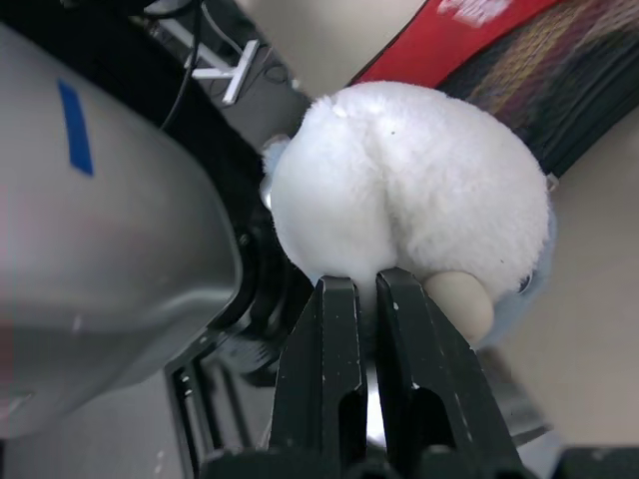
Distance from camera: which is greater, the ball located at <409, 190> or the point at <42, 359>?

The point at <42, 359>.

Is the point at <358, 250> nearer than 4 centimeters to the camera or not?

No.

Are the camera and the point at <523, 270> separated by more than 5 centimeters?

Yes.

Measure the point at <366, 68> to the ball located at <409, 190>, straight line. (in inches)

6.1 inches.

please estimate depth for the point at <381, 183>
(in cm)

9.1 centimeters.

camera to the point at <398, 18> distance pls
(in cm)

21.8 centimeters.

